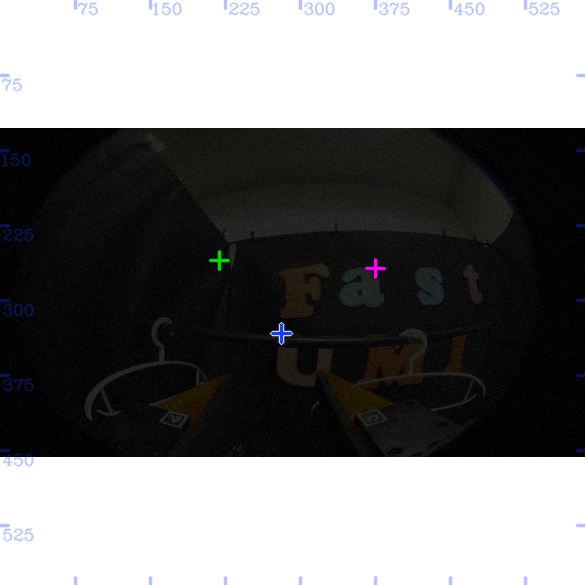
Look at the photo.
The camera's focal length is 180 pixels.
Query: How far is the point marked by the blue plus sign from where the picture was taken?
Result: 91.4 cm
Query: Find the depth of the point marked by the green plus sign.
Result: 103.1 cm
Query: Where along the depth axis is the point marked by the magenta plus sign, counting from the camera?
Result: 91.3 cm
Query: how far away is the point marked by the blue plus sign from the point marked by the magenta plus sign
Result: 67.8 cm
